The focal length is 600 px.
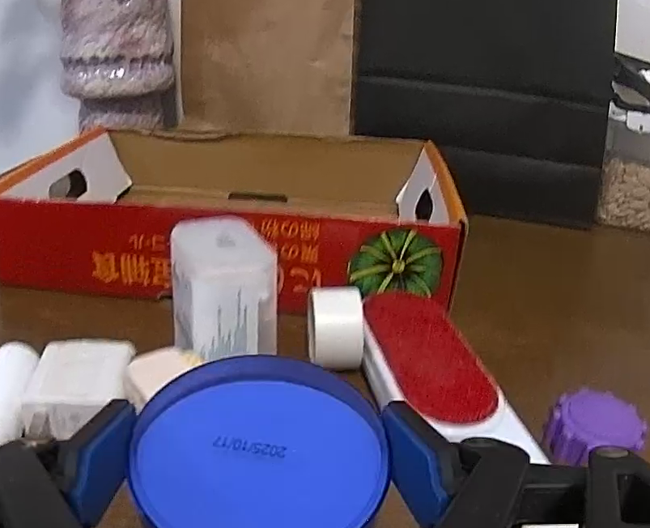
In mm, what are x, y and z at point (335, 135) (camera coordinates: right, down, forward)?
(11, -122, 567)

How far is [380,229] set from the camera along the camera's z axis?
358 mm

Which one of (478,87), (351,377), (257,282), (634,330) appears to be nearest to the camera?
(257,282)

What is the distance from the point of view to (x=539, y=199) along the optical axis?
57.8cm

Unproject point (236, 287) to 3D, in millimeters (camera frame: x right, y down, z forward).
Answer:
(-39, 10, 264)

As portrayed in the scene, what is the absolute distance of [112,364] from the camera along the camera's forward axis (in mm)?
275

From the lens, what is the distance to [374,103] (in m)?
0.577

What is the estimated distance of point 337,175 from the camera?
579 millimetres

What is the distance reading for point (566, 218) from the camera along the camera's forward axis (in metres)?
0.580

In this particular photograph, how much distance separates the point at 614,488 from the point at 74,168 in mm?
514

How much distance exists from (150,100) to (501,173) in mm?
392

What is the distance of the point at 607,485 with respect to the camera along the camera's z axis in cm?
7.8

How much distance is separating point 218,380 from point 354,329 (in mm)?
173

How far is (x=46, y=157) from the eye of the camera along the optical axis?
45.8 centimetres

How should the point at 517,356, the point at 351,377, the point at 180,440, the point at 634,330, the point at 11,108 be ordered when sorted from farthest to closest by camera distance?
the point at 11,108, the point at 634,330, the point at 517,356, the point at 351,377, the point at 180,440

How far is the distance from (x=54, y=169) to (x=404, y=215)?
0.309 meters

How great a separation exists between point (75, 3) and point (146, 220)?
1.179ft

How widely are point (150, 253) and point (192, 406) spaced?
0.256 meters

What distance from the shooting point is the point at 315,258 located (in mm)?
370

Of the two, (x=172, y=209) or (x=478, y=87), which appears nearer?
(x=172, y=209)

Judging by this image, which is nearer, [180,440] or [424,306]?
[180,440]

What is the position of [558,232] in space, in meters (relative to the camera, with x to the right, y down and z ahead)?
(0.233, -0.032, 0.565)

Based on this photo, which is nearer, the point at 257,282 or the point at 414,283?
the point at 257,282
